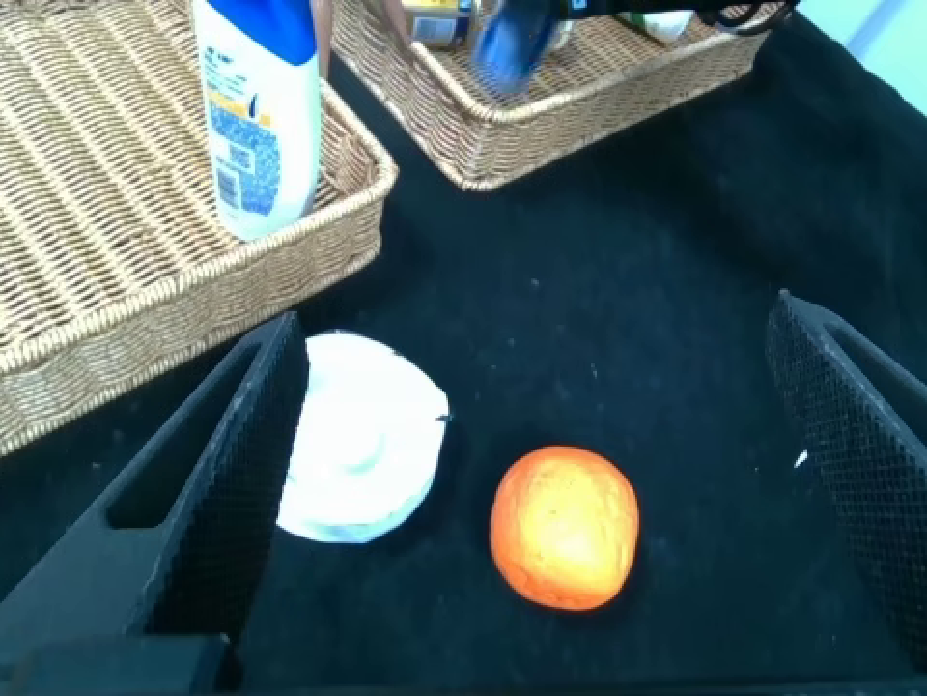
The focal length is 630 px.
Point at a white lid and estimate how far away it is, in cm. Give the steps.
Pixel: (371, 428)
Endpoints: (350, 542), (383, 345)
Apparent span = √((383 − 350)² + (542 − 345)²) = 200 px
True span ≈ 10.0 cm
Distance = focal length × true span ÷ apparent span = 630 × 10.0 ÷ 200 = 31.5 cm
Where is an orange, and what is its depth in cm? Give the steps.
Pixel: (564, 515)
Endpoints: (551, 605), (577, 448)
Apparent span = √((577 − 551)² + (605 − 448)²) = 159 px
True span ≈ 7.1 cm
Distance = focal length × true span ÷ apparent span = 630 × 7.1 ÷ 159 = 28.1 cm
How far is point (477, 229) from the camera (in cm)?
43.7
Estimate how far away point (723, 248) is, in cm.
48.7
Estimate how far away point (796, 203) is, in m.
0.538
